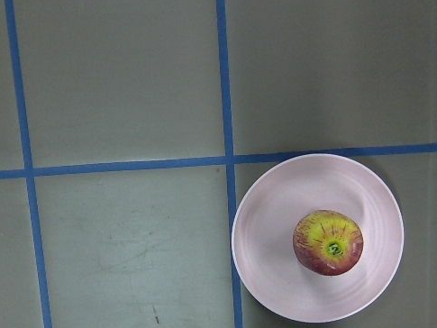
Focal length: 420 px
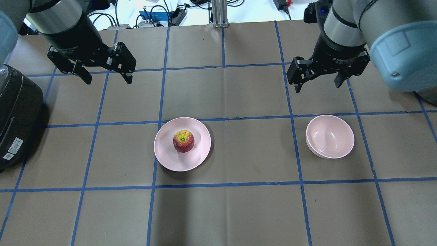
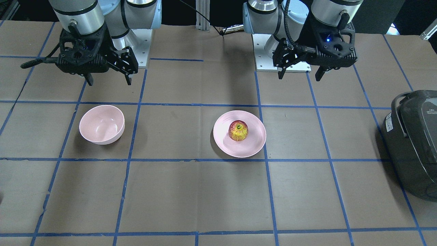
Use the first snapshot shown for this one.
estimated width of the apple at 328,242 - 7.2 cm
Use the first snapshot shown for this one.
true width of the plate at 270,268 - 19.9 cm
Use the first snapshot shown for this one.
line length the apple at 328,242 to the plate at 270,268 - 9.6 cm
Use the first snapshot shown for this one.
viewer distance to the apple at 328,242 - 43.7 cm
